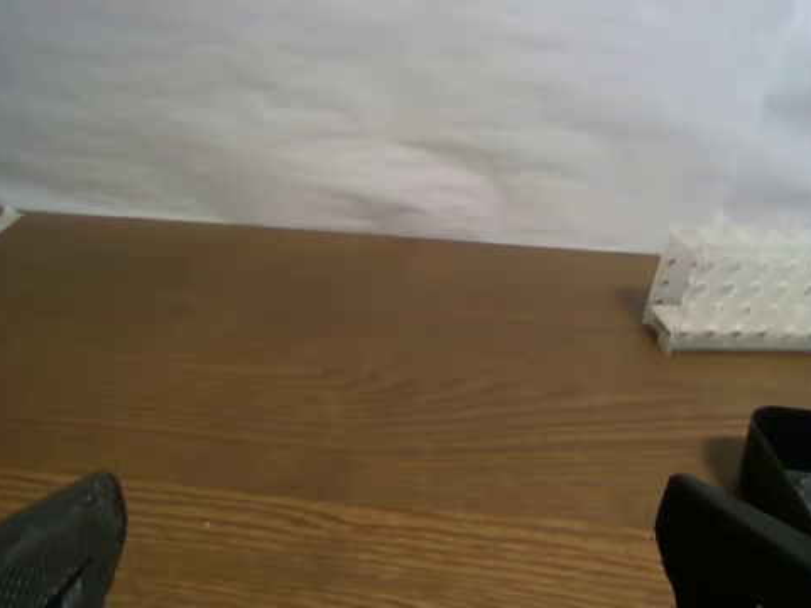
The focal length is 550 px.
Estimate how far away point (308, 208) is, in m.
0.641
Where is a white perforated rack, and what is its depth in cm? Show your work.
Location: (761, 289)
Edges: (779, 349), (780, 233)
Apparent size = sqrt((780 - 779)**2 + (349 - 233)**2) = 116 px
Actual size ~ 9.6 cm
Distance = focal length * actual size / apparent size = 550 * 9.6 / 116 = 45.5 cm
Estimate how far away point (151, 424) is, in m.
0.357
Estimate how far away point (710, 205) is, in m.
0.587
